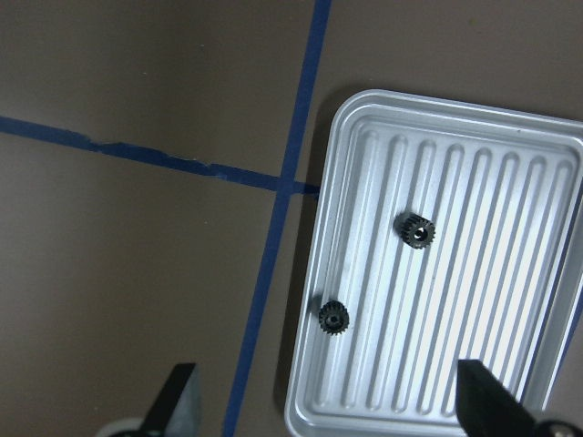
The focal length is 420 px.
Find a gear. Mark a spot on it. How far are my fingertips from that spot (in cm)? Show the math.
Where the fingertips would meet: at (324, 370), depth ~ 16.0 cm
Gear: at (332, 318), depth ~ 30.4 cm
Forward = object depth - fingertip depth = 30.4 - 16.0 = 14.4 cm
Right of the fingertips ~ 1.7 cm
Down from the fingertips ~ 1.4 cm
Straight-line distance = sqrt(forward**2 + right**2 + down**2) = sqrt(14.4**2 + 1.7**2 + 1.4**2) = 14.6 cm
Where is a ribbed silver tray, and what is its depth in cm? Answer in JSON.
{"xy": [488, 295], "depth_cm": 31.4}
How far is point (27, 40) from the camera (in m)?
0.261
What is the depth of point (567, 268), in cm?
31.3
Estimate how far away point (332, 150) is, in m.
0.282
